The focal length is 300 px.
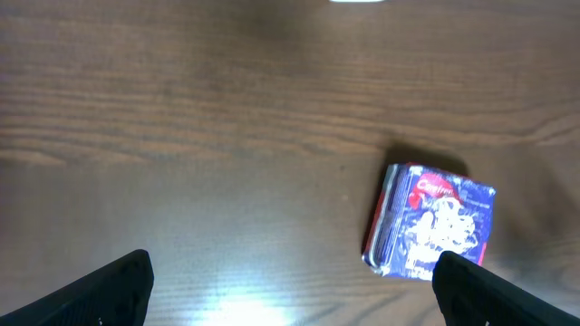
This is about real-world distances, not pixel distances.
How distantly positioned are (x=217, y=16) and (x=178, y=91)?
0.302 ft

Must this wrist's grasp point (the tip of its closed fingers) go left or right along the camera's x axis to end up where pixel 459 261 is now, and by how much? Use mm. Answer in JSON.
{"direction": "right", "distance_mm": 49}

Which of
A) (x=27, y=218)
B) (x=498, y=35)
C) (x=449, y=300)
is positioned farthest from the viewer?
(x=498, y=35)

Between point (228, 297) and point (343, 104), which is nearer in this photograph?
point (228, 297)

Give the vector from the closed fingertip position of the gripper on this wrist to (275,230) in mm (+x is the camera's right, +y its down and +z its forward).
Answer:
(-18, 41, 235)

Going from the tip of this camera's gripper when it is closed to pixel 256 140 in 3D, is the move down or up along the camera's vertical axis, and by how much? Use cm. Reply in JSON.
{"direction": "up", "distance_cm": 5.9}

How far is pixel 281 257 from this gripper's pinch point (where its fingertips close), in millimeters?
248

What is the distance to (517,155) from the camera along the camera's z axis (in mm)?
409

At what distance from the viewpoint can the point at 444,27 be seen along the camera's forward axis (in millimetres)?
383

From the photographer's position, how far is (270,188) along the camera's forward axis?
1.081ft

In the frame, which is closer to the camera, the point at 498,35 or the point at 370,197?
the point at 370,197

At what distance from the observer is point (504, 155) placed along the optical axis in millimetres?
404

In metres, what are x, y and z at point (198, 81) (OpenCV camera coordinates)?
(-0.100, -0.088, 0.312)

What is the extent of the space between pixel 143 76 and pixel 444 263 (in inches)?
12.35

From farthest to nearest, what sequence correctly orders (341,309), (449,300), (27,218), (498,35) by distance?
(498,35) → (341,309) → (27,218) → (449,300)

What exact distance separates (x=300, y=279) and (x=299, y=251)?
1.28 inches

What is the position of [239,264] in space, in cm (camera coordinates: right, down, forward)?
(-5.8, 11.1, 32.1)

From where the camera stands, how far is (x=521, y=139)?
0.411 metres

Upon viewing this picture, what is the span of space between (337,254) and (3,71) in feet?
1.260

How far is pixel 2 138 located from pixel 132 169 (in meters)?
0.116

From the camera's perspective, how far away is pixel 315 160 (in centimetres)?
34.1

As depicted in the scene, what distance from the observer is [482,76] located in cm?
39.6

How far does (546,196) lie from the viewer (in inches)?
16.58

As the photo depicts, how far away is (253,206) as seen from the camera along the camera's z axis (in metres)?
0.325

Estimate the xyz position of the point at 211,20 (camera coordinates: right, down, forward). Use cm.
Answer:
(-8.7, -15.5, 31.6)

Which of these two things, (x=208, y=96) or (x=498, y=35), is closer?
(x=208, y=96)

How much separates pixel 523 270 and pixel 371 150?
28.9 cm
